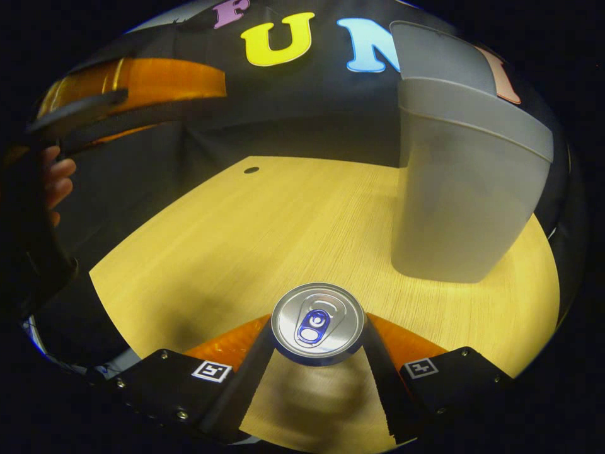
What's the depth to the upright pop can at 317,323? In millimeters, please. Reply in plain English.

It's 119 mm away.

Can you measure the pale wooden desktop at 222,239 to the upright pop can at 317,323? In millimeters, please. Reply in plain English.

The distance is about 308 mm.

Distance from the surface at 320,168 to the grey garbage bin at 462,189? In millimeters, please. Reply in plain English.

451 mm

